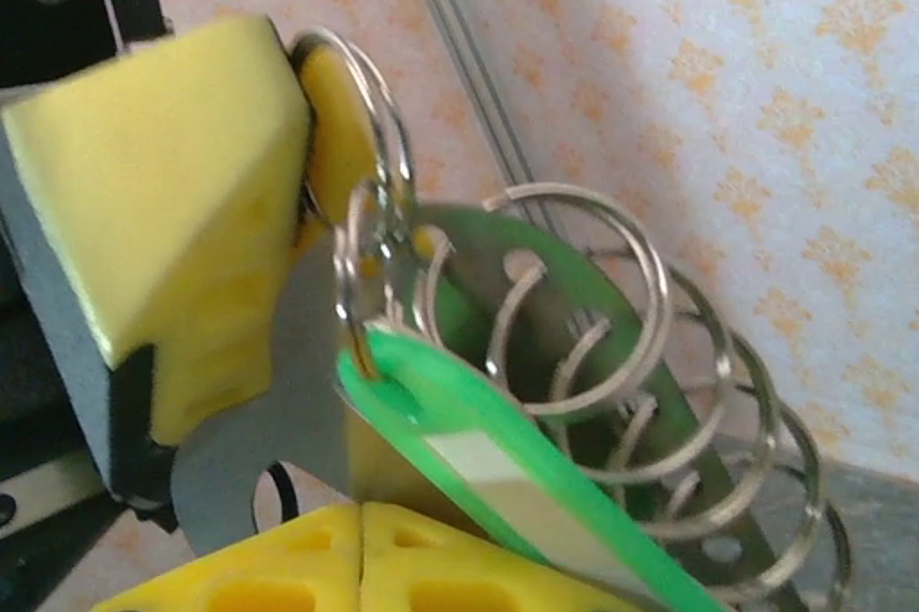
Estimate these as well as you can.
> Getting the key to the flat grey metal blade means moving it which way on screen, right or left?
Left
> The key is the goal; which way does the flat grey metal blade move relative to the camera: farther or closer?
Closer
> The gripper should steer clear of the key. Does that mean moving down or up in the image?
Down
